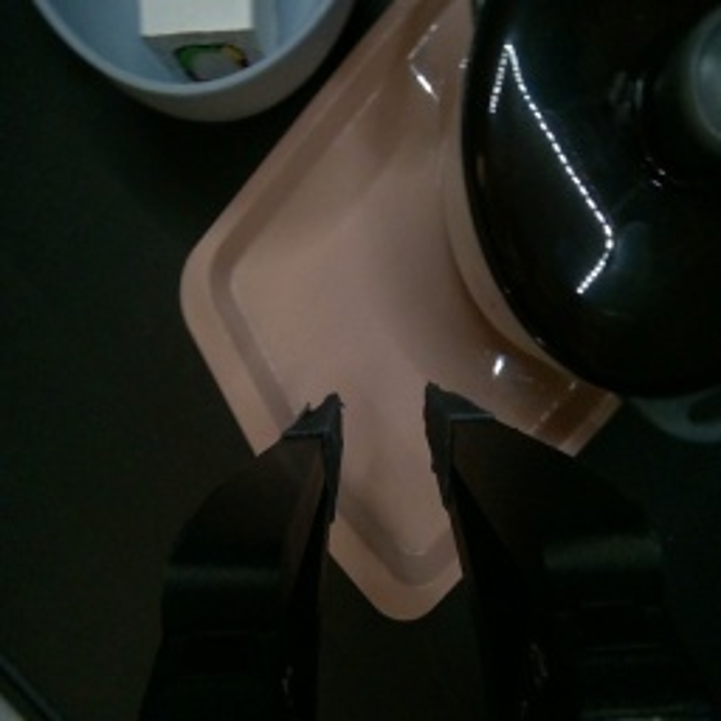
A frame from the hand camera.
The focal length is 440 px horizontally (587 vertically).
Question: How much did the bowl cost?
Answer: The photo can't tell what the bowl cost.

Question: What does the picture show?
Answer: A dark gripper is over a pinkish tray on a dark surface, with a shiny black-lidded pot on the right and a light bluish bowl holding a white block-like item at the top left.

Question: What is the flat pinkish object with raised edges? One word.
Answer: Tray

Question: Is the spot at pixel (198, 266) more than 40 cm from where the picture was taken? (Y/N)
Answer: N

